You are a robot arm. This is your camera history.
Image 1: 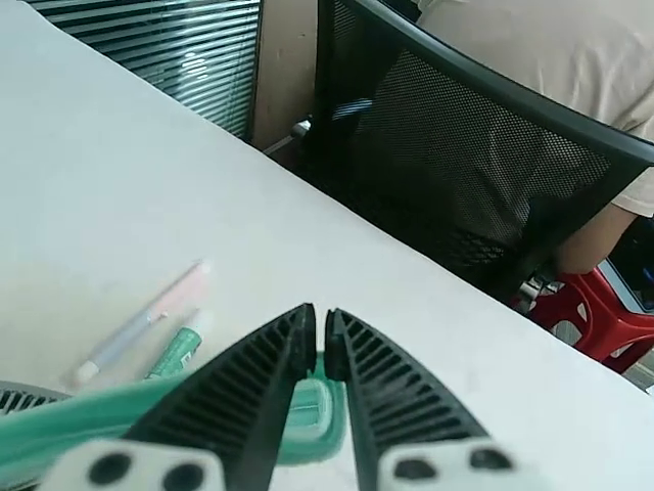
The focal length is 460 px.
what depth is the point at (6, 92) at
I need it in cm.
roughly 43.5 centimeters
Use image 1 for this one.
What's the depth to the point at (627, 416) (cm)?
roughly 42.6 centimeters
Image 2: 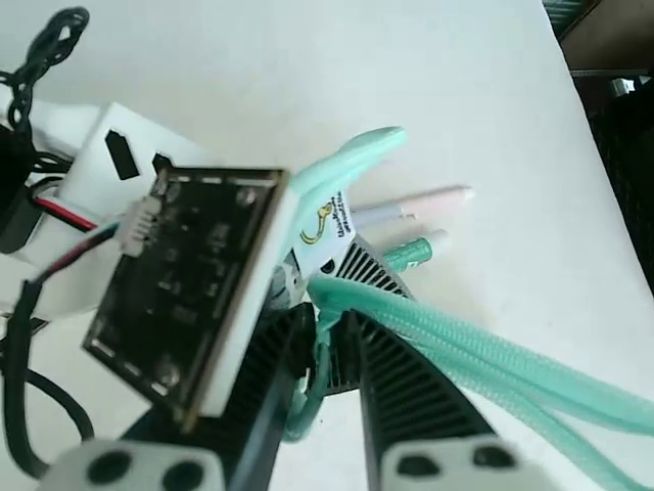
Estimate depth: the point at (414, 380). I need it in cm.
roughly 10.1 centimeters
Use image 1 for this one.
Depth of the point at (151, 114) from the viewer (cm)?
roughly 47.9 centimeters
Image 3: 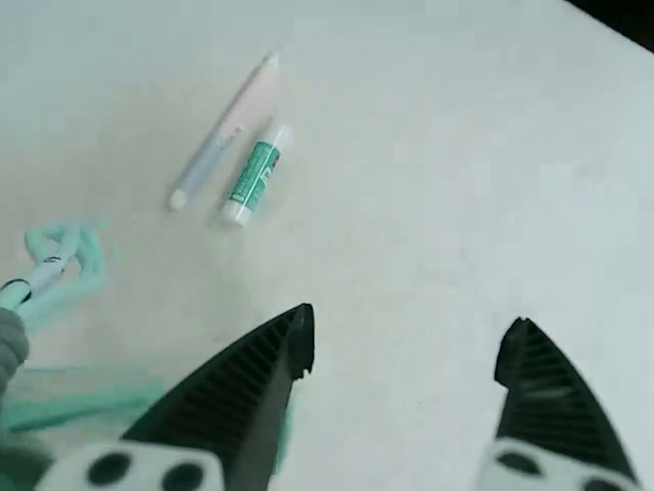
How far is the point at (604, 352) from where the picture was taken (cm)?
roughly 34.2 centimeters
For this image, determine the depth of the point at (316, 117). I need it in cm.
roughly 34.8 centimeters
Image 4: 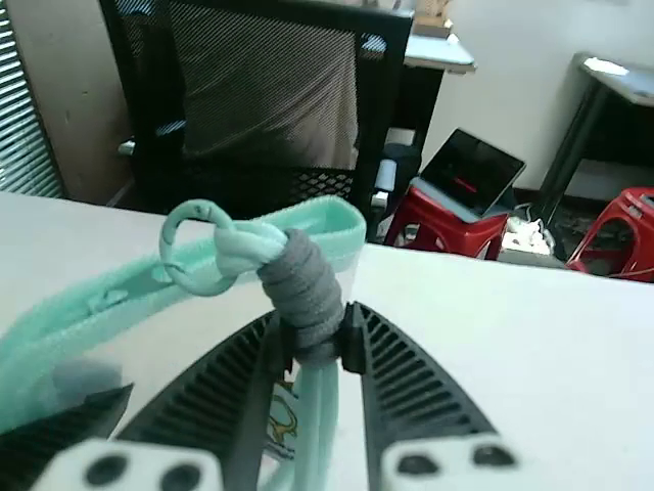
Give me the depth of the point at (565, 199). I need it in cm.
roughly 238.3 centimeters
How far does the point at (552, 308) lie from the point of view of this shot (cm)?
roughly 50.3 centimeters
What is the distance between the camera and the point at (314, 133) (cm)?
roughly 84.5 centimeters
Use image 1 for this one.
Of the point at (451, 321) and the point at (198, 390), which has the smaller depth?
the point at (198, 390)
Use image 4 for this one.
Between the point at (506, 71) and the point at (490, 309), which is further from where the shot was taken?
the point at (506, 71)
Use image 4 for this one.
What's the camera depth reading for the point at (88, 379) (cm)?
roughly 34.5 centimeters
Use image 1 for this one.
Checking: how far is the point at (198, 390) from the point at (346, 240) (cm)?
roughly 36.1 centimeters
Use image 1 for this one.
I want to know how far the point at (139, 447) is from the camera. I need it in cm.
roughly 7.9 centimeters
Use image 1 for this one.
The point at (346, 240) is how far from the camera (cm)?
roughly 45.4 centimeters
